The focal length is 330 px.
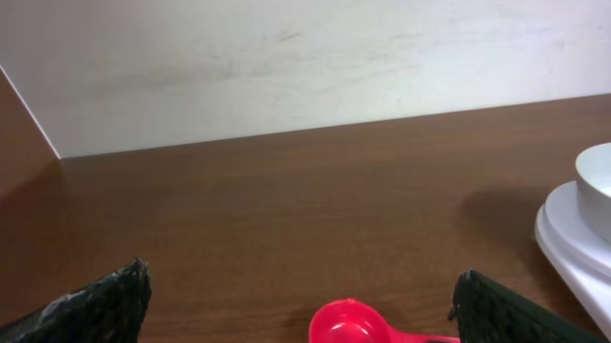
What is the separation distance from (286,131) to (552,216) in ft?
1.46

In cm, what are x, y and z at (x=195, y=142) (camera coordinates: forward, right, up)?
(64.8, -21.7, 5.8)

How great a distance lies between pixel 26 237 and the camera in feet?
1.44

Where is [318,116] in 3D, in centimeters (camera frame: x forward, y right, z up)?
(61.8, 2.5, 10.5)

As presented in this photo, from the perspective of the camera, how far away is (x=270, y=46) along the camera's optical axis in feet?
1.84

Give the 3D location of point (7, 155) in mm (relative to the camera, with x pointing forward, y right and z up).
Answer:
(569, -521, 28)

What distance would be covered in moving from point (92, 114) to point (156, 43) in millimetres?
199

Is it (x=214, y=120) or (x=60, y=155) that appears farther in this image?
(x=60, y=155)

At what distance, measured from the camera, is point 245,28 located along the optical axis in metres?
0.55

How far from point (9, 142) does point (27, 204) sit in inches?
5.60

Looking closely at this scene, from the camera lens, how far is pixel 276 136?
61.8cm

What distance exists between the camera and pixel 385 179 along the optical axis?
44.1 centimetres

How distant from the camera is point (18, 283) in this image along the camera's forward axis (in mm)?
365

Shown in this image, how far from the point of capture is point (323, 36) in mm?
550

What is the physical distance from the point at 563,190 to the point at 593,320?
121 millimetres

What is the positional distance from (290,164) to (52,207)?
0.37m

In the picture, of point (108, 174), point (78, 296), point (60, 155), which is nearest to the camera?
point (78, 296)

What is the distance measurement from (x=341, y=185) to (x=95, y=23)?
496 millimetres

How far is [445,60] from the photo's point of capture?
0.56 m

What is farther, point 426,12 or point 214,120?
point 214,120

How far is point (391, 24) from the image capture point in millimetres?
536

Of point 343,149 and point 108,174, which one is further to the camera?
point 108,174

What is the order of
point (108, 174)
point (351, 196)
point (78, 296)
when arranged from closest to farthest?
1. point (78, 296)
2. point (351, 196)
3. point (108, 174)
